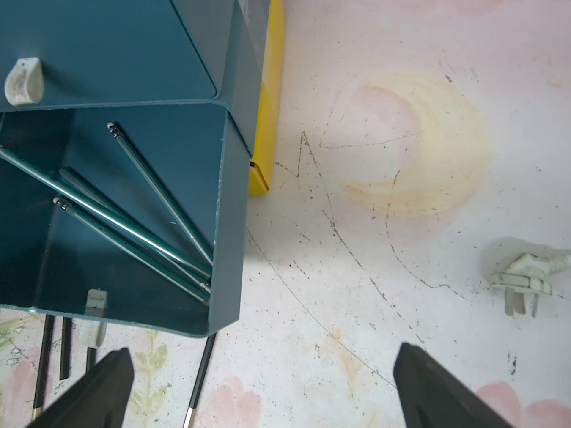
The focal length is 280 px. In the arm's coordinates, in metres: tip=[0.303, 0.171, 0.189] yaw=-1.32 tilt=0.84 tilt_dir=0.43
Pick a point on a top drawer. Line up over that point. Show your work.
Top drawer: at (127, 40)
Spot straight below the gripper: (299, 335)
Error right in the image ≈ -0.056 m
Error up in the image ≈ 0.117 m
Image right, in the arm's axes = (cos(yaw), sin(yaw)) = (cos(-1.32), sin(-1.32)) = (0.248, -0.969)
Image up, in the arm's axes = (-sin(yaw), cos(yaw)) = (0.969, 0.248)
Move = error right × image right + error up × image up = -0.056 × (0.248, -0.969) + 0.117 × (0.969, 0.248) = (0.099, 0.083) m
New position = tip + move = (0.303, 0.171) + (0.099, 0.083) = (0.402, 0.254) m
Length of the move = √(0.099² + 0.083²) = 0.129 m
Lined up before the move (within 0.02 m)? 0.129 ≥ 0.02, so no
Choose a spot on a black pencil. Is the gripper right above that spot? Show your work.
Black pencil: at (198, 380)
Spot straight below the gripper: (299, 335)
Error right in the image ≈ -0.094 m
Error up in the image ≈ -0.038 m
Image right, in the arm's axes = (cos(yaw), sin(yaw)) = (cos(-1.32), sin(-1.32)) = (0.248, -0.969)
Image up, in the arm's axes = (-sin(yaw), cos(yaw)) = (0.969, 0.248)
Move = error right × image right + error up × image up = -0.094 × (0.248, -0.969) + (-0.038) × (0.969, 0.248) = (-0.060, 0.082) m
New position = tip + move = (0.303, 0.171) + (-0.060, 0.082) = (0.243, 0.253) m
Length of the move = √((-0.060)² + 0.082²) = 0.102 m
Lined up (within 0.02 m)? 0.102 ≥ 0.02, so no
